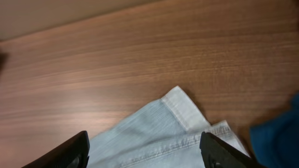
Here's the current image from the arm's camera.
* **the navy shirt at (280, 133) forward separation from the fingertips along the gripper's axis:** 69 millimeters
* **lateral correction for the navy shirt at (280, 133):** Right
